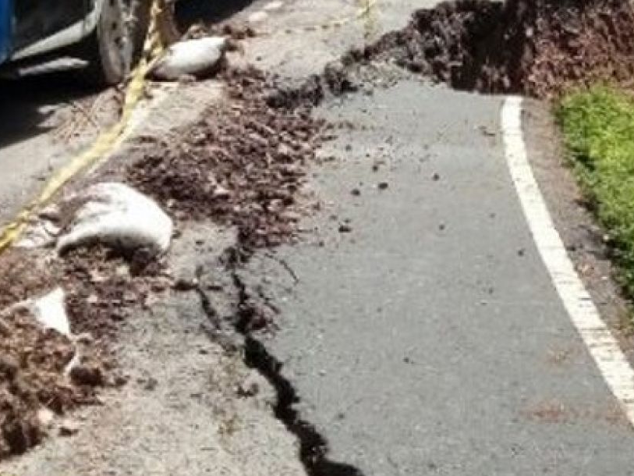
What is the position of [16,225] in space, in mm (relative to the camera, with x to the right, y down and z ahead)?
(-1219, -49, 7018)

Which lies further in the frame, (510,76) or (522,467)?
(510,76)

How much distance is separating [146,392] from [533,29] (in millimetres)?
8644

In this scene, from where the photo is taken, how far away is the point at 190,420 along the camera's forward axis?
17.5ft

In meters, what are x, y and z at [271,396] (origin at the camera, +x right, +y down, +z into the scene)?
(-0.15, 0.51, 5.59)

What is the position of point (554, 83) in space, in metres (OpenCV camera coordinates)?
(1.94, -1.26, 14.17)

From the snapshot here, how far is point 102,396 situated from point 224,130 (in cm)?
316

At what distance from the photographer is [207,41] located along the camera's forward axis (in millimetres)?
10248

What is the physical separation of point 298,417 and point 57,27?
4.04m

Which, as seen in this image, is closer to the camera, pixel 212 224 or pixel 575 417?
pixel 575 417

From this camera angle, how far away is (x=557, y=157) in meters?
9.08

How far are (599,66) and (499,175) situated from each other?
23.6 ft

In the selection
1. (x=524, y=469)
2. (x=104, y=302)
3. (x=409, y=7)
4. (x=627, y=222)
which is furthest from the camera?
(x=409, y=7)

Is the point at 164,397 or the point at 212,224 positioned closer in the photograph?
the point at 164,397

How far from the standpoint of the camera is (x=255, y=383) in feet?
18.7

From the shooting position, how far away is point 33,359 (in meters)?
5.50

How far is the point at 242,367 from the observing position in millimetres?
5832

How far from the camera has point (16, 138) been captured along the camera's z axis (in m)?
8.86

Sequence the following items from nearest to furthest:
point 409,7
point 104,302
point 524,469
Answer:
1. point 524,469
2. point 104,302
3. point 409,7

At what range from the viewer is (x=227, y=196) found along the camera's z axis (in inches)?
297

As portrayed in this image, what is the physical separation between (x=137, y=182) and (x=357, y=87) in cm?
281

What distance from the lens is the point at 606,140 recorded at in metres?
9.78

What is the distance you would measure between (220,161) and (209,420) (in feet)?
9.14
